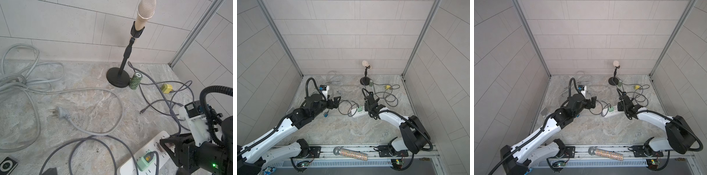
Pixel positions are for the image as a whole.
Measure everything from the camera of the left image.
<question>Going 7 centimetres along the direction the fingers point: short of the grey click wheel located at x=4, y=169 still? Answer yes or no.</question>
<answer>yes</answer>
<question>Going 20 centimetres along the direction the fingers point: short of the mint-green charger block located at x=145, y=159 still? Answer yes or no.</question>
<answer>no</answer>
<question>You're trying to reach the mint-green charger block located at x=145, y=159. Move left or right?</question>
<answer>right</answer>
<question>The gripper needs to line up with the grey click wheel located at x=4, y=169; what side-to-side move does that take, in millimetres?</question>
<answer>248 millimetres left</answer>
